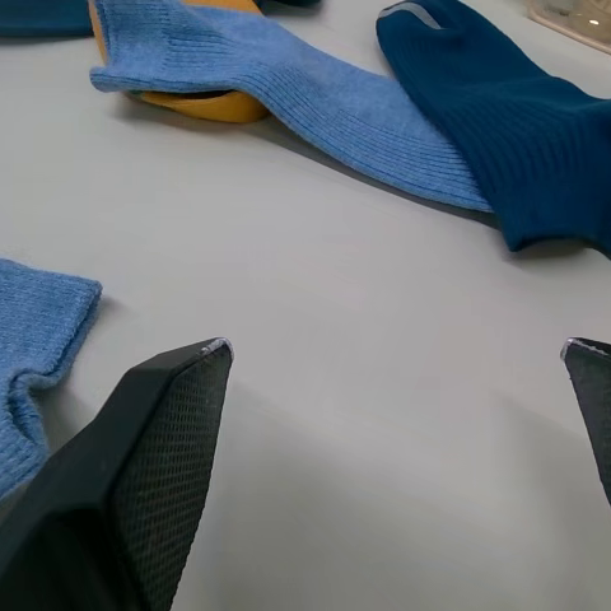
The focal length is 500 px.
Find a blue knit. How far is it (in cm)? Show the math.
Pixel: (168, 45)
Edge pixels: (102, 26), (447, 141)
Span in the image = √((447 − 102)² + (141 − 26)²) = 364 px
Actual span ≈ 14.0 cm
Distance from the camera = focal length × actual span ÷ span in the image = 500 × 14.0 ÷ 364 = 19.2 cm
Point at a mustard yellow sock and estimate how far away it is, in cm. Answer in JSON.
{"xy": [233, 107], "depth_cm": 18.9}
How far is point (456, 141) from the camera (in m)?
0.188
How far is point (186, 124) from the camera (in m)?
0.190
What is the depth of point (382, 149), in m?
0.189
